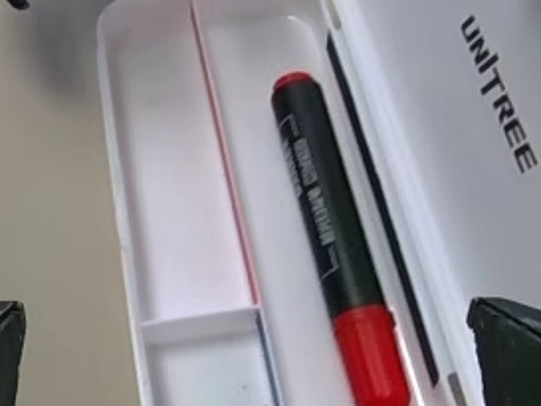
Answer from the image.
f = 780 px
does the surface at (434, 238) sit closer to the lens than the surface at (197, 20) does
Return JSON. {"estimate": true}
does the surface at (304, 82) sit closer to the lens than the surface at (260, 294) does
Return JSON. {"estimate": false}
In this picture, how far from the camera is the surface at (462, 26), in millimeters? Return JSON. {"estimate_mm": 245}
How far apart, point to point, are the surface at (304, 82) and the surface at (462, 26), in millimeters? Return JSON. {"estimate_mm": 59}
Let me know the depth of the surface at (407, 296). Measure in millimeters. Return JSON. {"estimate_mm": 246}
